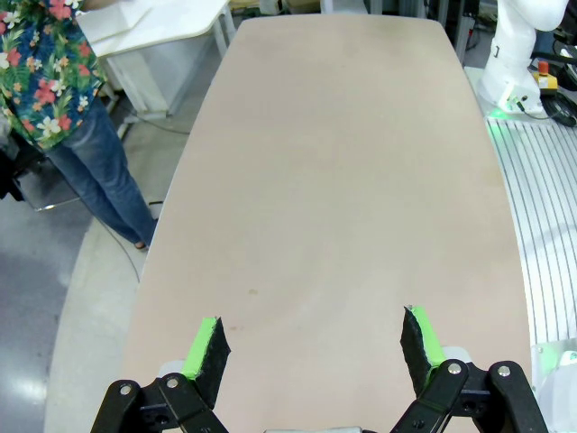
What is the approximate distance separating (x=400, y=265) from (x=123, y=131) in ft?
7.449

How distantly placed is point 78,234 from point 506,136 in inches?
85.94

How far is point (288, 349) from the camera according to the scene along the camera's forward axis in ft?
1.348

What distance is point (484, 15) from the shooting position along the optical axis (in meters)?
2.630

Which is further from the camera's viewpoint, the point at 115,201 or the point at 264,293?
the point at 115,201

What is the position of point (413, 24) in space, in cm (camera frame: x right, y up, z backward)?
(35.8, 58.0, -78.2)

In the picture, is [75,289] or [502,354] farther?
[75,289]

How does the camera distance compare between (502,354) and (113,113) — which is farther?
(113,113)

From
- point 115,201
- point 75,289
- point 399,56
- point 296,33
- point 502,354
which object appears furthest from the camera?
point 75,289

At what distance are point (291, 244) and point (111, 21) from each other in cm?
122.1

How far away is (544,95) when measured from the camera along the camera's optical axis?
75.6 centimetres

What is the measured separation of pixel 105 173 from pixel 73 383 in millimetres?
1125

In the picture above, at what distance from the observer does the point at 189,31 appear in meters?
0.916

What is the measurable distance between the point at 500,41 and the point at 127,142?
2.262m

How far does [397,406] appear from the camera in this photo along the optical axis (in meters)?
0.354

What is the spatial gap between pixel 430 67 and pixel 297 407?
0.750m

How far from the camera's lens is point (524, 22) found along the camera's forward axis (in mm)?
537

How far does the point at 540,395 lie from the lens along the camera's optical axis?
0.409m

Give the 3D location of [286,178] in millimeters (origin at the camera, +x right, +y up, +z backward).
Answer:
(-7, 77, -550)

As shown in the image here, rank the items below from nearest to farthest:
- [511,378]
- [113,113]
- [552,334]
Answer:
[511,378] → [552,334] → [113,113]

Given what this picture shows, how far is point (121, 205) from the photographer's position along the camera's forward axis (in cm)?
120.3

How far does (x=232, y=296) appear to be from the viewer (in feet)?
1.503

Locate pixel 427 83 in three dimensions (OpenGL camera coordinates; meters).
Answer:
(0.306, 0.313, -0.638)
